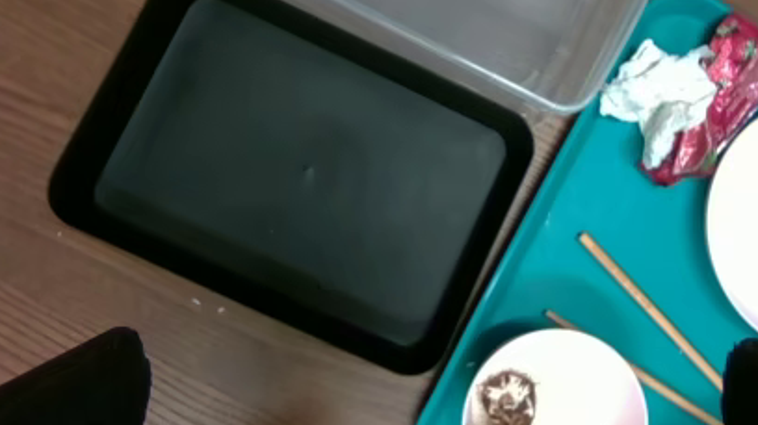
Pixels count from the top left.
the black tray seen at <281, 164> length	281 mm
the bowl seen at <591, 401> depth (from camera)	408 mm
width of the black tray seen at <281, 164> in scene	198 mm
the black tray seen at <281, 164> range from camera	420 mm
